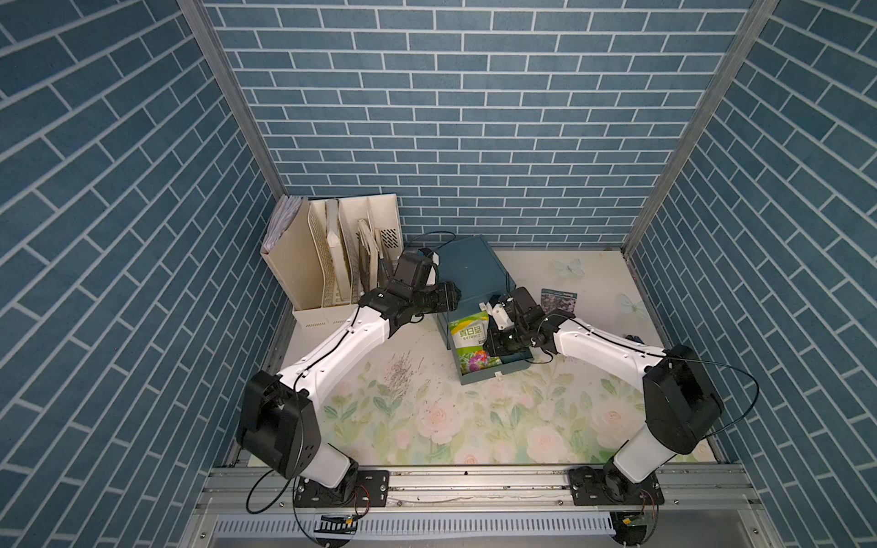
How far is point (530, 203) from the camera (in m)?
1.122
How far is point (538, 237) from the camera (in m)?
1.230
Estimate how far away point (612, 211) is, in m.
1.151
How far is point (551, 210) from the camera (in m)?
1.142
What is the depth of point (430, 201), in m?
1.112
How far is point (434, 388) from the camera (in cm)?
90.8
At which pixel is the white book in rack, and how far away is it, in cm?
(334, 237), 88.9 cm
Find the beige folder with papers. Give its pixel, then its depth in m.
(290, 243), 0.847 m
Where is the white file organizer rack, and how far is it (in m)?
(363, 244), 0.959 m
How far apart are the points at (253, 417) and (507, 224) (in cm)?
95.1
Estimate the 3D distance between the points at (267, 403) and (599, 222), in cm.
112.1
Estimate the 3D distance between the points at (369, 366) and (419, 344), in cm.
15.1
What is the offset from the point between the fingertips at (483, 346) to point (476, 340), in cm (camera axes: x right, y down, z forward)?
-1.7, -1.4, 0.9
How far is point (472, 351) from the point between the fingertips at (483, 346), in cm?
3.4
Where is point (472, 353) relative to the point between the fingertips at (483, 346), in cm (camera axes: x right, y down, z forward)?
-2.8, 1.8, -0.6
